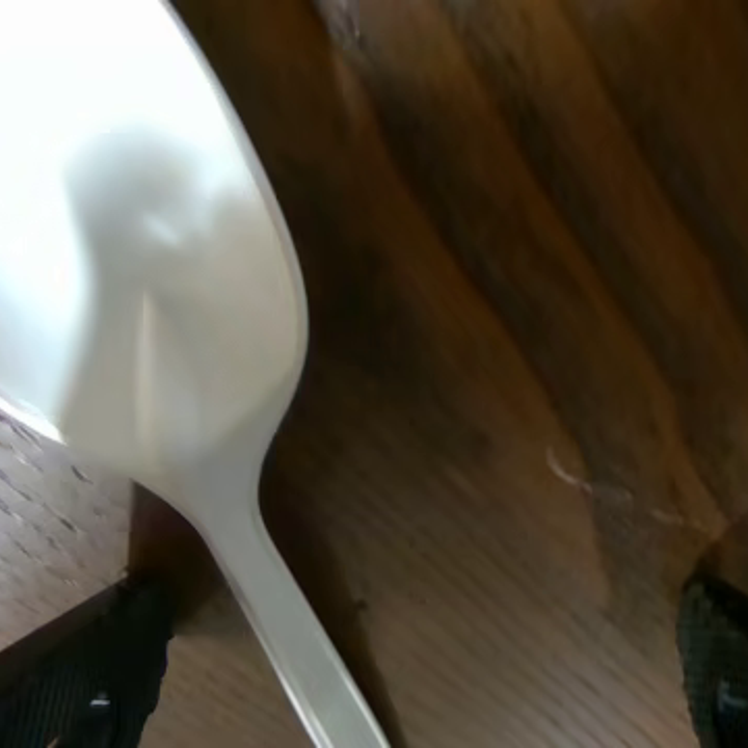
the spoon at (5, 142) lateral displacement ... 1.4 in to the left
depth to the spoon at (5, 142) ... 2.3 in
